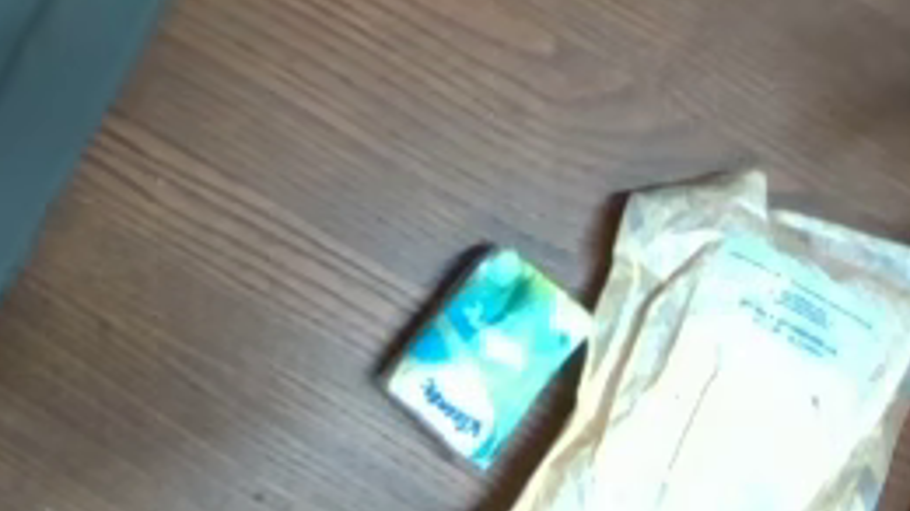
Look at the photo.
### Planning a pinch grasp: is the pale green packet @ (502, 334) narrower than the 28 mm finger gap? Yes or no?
no

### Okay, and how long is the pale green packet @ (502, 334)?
It's 73 mm long.

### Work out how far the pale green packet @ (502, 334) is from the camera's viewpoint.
The depth is 440 mm.

